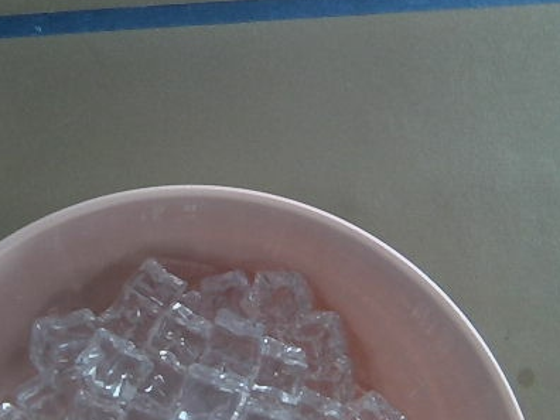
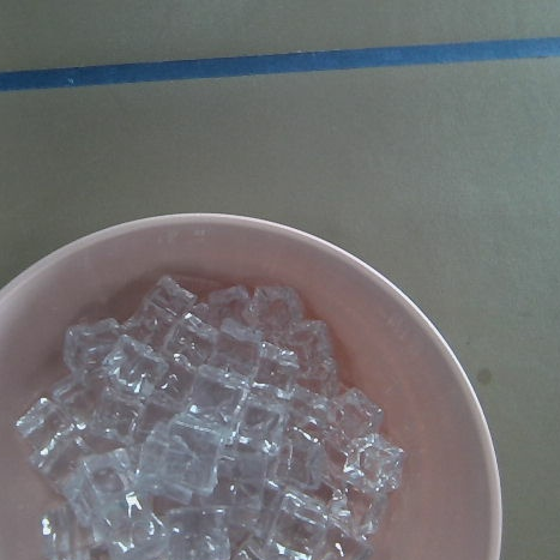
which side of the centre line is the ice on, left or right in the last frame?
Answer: left
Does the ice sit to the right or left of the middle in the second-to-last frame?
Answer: left
